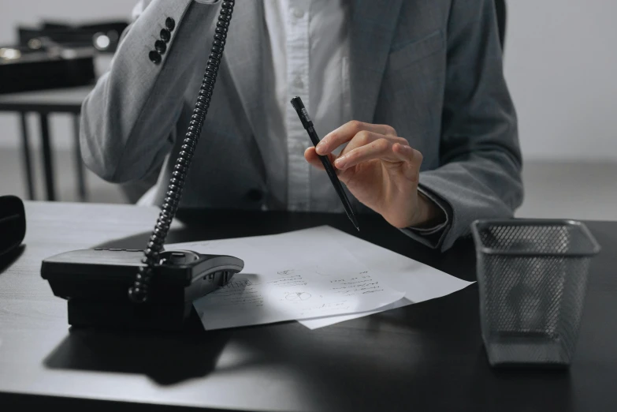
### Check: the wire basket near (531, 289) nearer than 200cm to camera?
yep

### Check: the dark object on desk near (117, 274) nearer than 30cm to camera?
nope

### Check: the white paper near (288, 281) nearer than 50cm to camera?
nope

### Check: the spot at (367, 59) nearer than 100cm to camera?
nope

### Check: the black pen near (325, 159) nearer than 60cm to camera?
nope

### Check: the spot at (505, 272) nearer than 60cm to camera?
nope

